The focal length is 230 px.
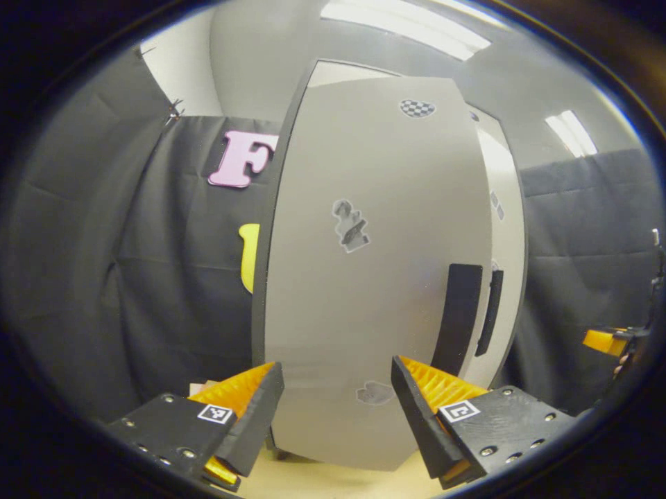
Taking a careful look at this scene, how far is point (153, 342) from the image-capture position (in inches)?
23.72

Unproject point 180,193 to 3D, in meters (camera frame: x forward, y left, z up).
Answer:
(0.731, 0.632, 0.265)

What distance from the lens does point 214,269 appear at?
75.6cm

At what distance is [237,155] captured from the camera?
83.1 centimetres

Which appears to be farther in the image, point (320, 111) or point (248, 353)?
point (248, 353)

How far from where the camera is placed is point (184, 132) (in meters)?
0.74

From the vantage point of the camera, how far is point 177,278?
694mm

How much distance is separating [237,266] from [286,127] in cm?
64.4

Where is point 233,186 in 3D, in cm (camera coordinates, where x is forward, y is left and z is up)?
(81.9, 41.1, 29.7)

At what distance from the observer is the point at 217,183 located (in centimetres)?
79.7

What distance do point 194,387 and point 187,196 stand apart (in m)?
0.83

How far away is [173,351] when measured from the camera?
63.7 cm

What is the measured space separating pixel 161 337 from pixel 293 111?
971 mm

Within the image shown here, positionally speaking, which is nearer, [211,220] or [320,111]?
[320,111]

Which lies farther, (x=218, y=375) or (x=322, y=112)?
(x=218, y=375)

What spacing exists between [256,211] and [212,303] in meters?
0.45

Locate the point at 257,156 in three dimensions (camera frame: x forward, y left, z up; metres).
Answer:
(0.858, 0.330, 0.464)

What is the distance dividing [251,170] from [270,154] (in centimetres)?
13.0

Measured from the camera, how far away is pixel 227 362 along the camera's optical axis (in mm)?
712

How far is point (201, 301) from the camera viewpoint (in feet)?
2.36

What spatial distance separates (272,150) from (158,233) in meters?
0.64
